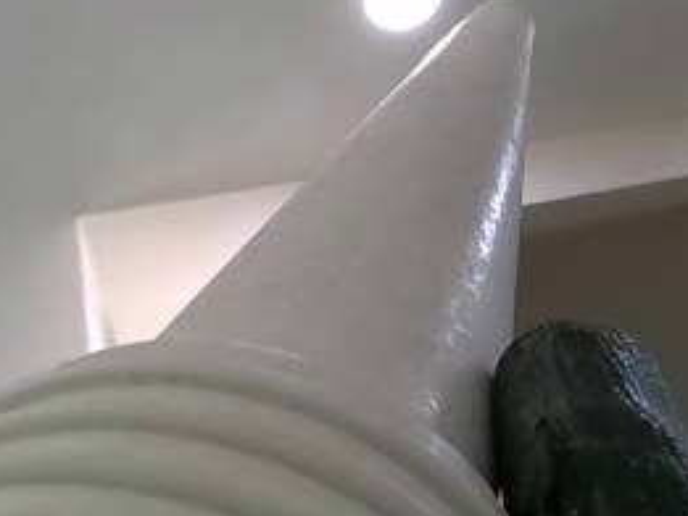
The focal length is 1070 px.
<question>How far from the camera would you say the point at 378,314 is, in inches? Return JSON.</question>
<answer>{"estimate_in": 3.4}</answer>
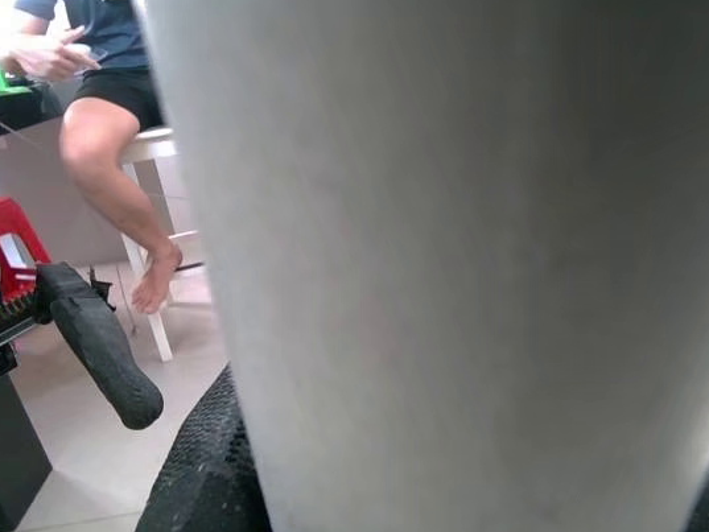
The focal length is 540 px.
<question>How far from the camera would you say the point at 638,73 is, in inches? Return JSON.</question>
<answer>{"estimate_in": 1.5}</answer>
